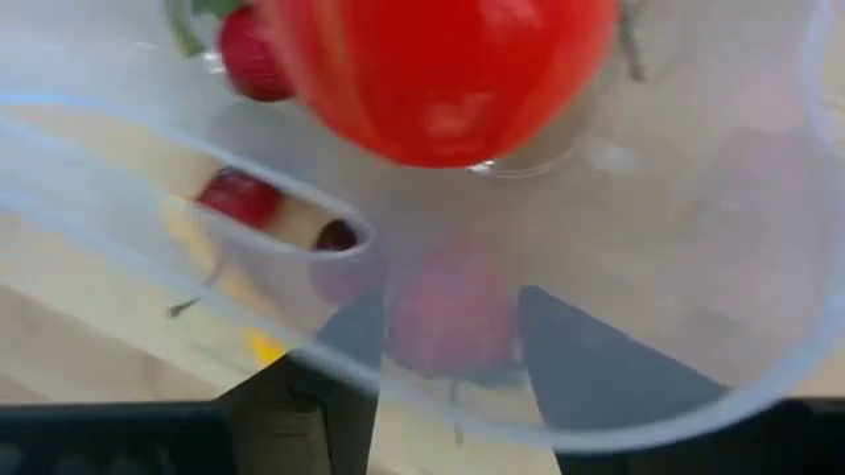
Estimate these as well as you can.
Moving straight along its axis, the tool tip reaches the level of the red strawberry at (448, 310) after 0.014m.
